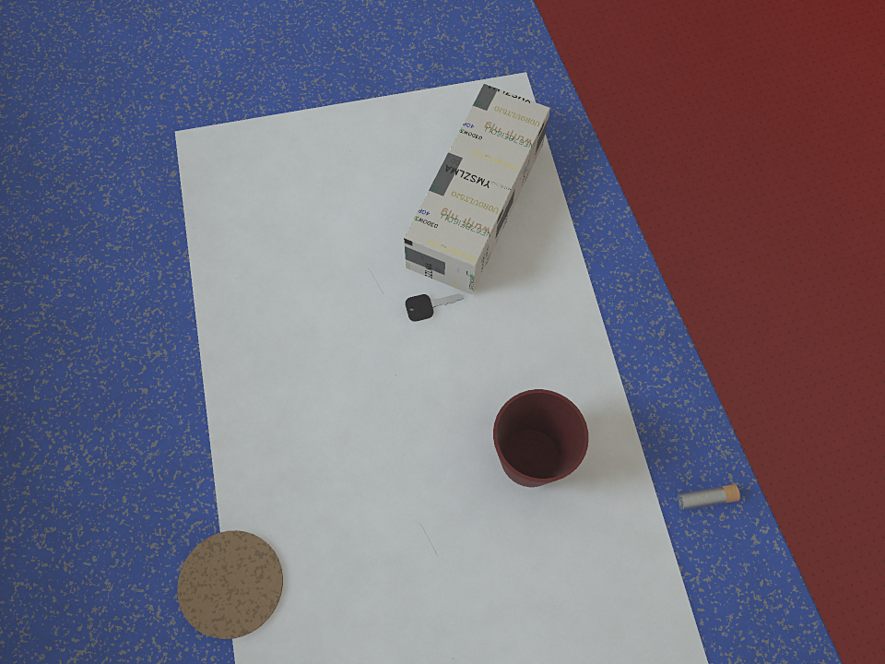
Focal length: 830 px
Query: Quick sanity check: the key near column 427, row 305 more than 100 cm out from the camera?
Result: no
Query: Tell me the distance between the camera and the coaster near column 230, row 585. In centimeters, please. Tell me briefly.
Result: Looks like 68.2 cm.
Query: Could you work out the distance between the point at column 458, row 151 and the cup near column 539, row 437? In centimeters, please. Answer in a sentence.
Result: They're about 27.1 cm apart.
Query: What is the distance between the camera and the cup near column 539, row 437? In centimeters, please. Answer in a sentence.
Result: It's roughly 73.0 cm from the lens.
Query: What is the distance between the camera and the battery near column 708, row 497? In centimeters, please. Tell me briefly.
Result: About 70.4 cm.
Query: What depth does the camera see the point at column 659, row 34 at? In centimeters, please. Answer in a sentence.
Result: That's 180.4 cm.
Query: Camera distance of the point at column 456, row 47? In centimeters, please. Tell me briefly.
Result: About 89.4 cm from the camera.
